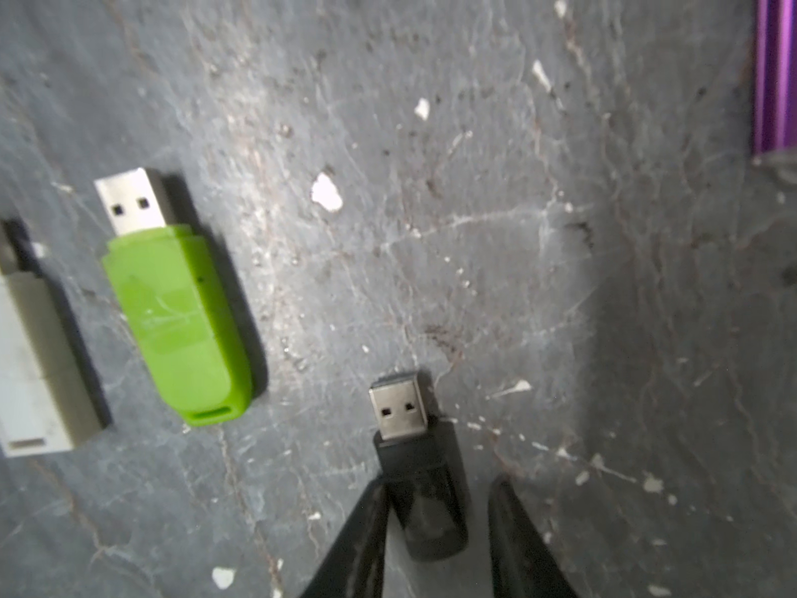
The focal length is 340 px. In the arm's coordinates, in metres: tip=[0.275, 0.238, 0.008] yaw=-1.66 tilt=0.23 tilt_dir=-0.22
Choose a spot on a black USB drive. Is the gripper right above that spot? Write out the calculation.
Black USB drive: pixel (415, 472)
Where the gripper would land: (447, 496)
Gap right in the image ≈ -0.009 m
Gap up in the image ≈ 0.010 m
Image right, in the arm's axes = (cos(yaw), sin(yaw)) = (cos(-1.66), sin(-1.66)) = (-0.089, -0.996)
Image up, in the arm's axes = (-sin(yaw), cos(yaw)) = (0.996, -0.089)
Move = gap right × image right + gap up × image up = -0.009 × (-0.089, -0.996) + 0.010 × (0.996, -0.089) = (0.011, 0.008) m
Goal = tip + move = (0.275, 0.238) + (0.011, 0.008) = (0.286, 0.246) m
Distance to move = √(0.011² + 0.008²) = 0.014 m
Lined up (within 0.02 m)? 0.014 < 0.02, so yes
